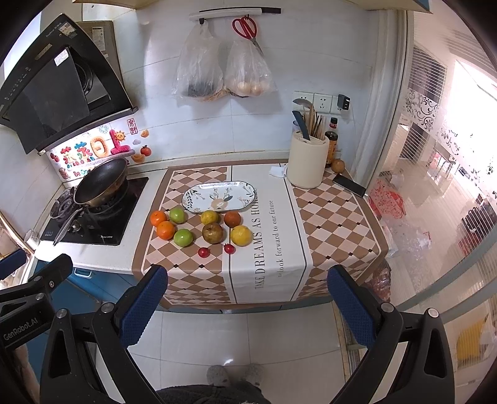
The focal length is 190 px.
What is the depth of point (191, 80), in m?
0.520
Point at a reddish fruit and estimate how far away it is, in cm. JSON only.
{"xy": [232, 218], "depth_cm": 62.0}
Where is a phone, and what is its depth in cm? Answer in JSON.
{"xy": [349, 185], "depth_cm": 76.6}
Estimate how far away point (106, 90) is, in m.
0.479
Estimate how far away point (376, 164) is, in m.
0.726
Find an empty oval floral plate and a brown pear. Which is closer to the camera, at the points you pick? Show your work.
Empty oval floral plate: pixel (218, 195), depth ≈ 74.2 cm
Brown pear: pixel (212, 232), depth ≈ 56.9 cm
Comparison: 56.9 < 74.2
Answer: brown pear
